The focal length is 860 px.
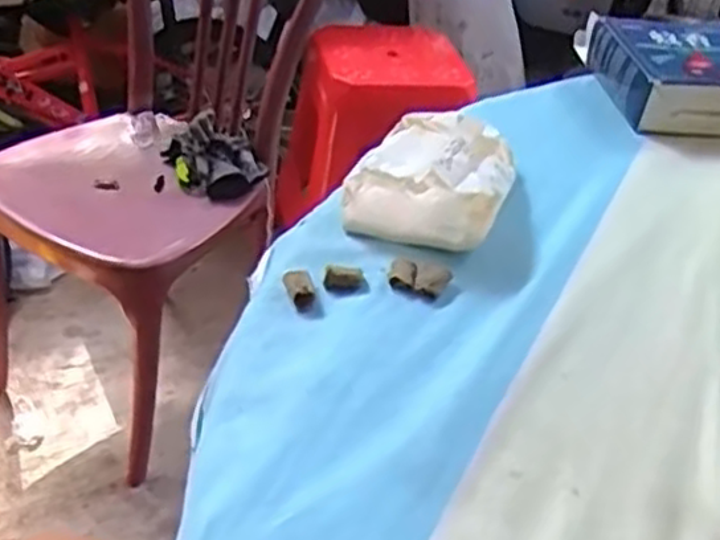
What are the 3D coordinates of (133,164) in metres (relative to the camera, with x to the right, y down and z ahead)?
(-0.379, -0.176, 1.448)

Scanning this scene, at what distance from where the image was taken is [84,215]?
1.394m

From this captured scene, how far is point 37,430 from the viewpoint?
1541 mm

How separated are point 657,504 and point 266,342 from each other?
23.3 cm

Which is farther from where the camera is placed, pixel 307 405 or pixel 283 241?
pixel 283 241

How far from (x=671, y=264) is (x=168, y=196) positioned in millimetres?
987

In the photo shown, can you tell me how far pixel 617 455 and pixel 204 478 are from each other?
0.703 ft

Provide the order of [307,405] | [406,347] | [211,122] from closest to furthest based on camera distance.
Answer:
[307,405]
[406,347]
[211,122]

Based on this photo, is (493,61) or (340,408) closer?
(340,408)

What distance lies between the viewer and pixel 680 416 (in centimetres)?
47.5

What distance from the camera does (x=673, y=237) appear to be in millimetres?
620

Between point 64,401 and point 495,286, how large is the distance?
1278 millimetres

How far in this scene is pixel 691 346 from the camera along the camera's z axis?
1.721 ft

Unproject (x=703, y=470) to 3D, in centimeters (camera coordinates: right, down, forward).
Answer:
(18.0, 10.5, 44.3)

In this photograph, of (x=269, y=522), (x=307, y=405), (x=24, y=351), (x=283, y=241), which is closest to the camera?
(x=269, y=522)

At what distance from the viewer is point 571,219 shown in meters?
0.638

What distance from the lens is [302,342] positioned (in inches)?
19.83

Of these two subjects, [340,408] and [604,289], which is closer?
[340,408]

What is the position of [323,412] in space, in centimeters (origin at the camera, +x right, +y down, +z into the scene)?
(-1.9, 7.6, 45.8)

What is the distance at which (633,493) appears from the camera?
43.0cm

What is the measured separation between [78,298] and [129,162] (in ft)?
1.822

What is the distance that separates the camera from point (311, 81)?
175.5cm

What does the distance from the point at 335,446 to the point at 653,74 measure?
483 mm
